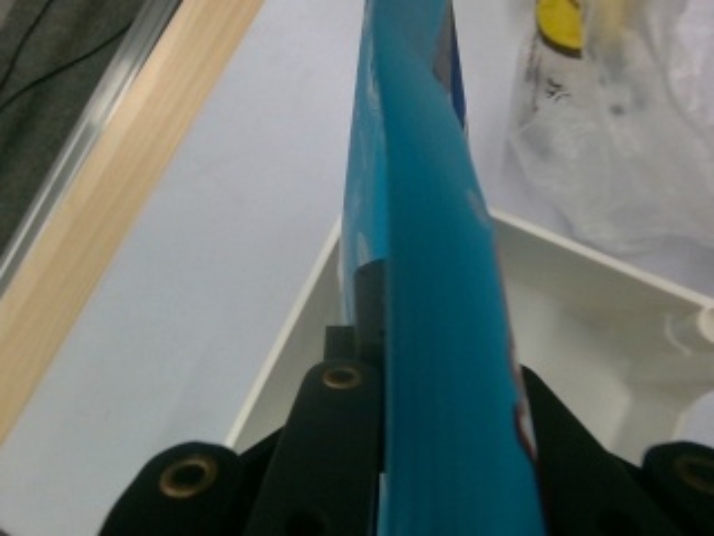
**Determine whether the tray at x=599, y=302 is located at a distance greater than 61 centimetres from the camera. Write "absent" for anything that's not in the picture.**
No

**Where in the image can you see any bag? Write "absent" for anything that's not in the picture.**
x=699, y=135

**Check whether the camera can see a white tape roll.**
No

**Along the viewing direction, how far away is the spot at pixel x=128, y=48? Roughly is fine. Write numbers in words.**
One hundred nineteen centimetres

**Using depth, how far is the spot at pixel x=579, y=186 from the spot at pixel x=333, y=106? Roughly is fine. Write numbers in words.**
Eighteen centimetres

